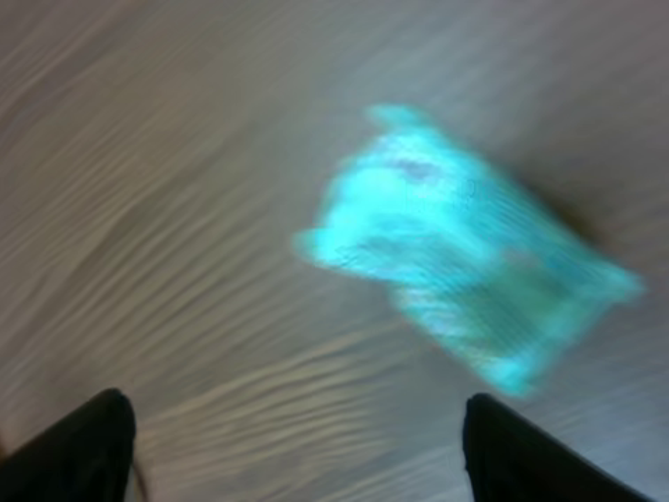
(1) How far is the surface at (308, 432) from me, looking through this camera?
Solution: 262 mm, roughly.
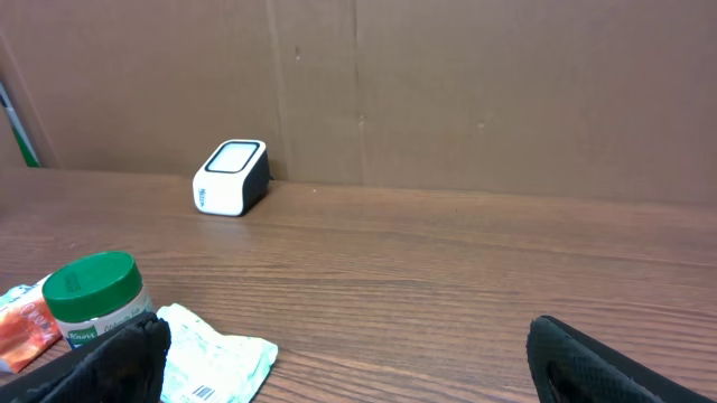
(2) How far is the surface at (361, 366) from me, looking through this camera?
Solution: 306 mm, roughly.
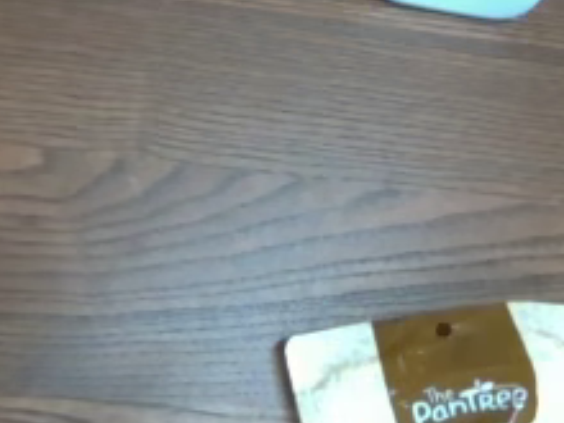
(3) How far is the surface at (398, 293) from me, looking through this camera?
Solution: 443 mm, roughly.
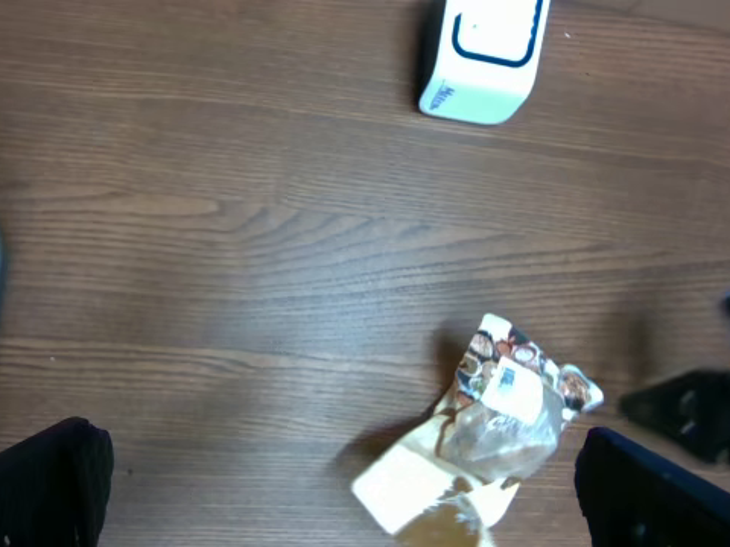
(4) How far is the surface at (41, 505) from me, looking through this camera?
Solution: 76 mm, roughly.
